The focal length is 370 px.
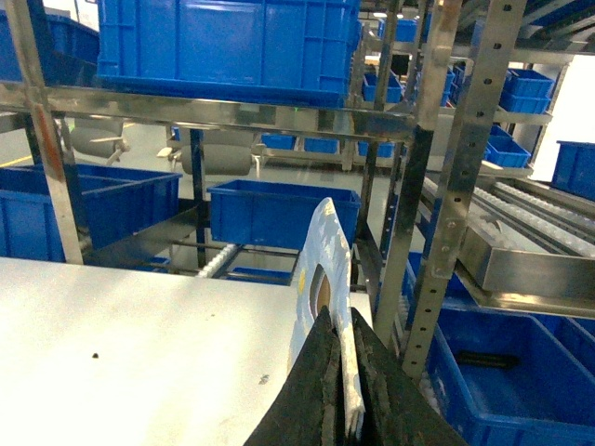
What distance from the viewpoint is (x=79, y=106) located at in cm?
61.6

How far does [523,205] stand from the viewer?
3.615 feet

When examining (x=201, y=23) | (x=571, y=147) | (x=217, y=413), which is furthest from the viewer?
(x=571, y=147)

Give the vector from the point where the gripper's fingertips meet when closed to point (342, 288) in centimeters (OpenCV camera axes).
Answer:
(0.1, -0.8, -0.4)

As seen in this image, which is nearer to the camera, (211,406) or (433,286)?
(211,406)

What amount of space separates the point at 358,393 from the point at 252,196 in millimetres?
1060

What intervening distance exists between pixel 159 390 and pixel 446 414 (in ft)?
2.338

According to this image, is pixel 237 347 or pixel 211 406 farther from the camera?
pixel 237 347

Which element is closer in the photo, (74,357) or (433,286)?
(74,357)

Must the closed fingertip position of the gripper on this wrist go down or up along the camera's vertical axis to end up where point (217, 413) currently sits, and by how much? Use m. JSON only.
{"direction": "down", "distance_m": 0.209}

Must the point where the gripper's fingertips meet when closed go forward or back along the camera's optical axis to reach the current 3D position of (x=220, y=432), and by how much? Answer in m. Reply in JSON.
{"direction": "forward", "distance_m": 0.349}

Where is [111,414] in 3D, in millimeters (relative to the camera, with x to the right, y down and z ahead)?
(-241, 229, 462)

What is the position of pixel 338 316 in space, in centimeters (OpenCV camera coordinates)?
(0.8, 2.0, 9.0)

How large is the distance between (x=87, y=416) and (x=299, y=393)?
51.2cm

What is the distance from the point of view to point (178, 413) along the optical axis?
47.1 cm

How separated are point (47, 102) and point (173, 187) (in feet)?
2.456

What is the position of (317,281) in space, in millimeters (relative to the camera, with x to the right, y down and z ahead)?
(5, 17, 131)

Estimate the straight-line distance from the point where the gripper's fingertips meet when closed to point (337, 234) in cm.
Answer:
2.8

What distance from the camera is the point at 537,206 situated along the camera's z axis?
103.9 centimetres

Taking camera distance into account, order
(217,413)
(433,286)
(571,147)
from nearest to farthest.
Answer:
(217,413), (433,286), (571,147)

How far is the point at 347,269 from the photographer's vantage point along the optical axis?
10.1cm

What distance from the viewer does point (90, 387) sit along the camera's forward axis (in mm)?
495

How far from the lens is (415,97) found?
59.1 cm

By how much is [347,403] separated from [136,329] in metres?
0.612

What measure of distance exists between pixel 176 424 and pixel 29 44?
61.8 centimetres

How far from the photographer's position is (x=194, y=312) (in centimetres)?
65.0

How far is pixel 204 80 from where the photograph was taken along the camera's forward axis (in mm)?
586
